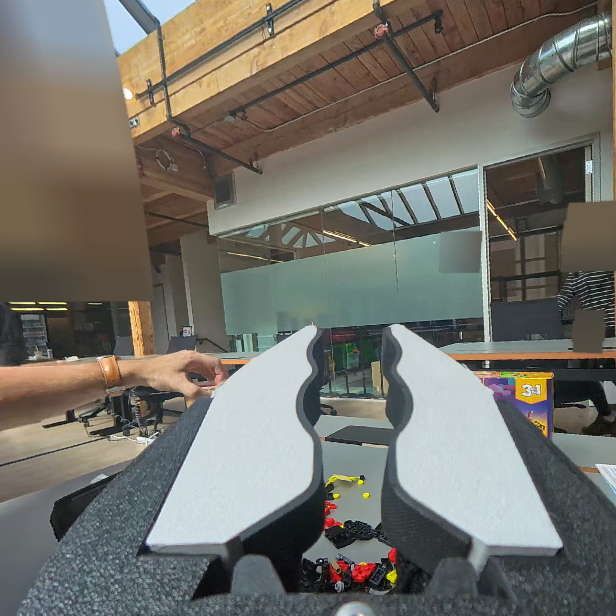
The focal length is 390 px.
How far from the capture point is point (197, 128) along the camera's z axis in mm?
5189

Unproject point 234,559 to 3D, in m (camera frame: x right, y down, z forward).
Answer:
(-0.012, 0.041, 0.059)

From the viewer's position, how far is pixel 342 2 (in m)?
3.245

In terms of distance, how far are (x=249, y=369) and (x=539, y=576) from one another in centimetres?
7.7

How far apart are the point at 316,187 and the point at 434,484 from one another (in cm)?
512.4

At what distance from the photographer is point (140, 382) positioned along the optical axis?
630mm

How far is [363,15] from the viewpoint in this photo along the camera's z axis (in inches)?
123.66

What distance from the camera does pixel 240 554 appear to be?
0.059m

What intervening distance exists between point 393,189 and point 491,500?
4.613 m

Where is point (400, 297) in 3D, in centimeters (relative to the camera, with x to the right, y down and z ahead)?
(108.2, -8.5, 439.2)

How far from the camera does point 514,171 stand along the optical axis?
12.173 feet

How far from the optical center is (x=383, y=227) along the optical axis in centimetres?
452.2

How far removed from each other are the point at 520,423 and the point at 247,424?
0.201ft

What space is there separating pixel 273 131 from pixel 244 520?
224.44 inches

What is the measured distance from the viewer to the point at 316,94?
4.599 metres

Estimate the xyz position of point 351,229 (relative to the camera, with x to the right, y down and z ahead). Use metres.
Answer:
(0.560, -0.890, 4.768)

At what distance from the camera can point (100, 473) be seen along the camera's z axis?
0.637 m
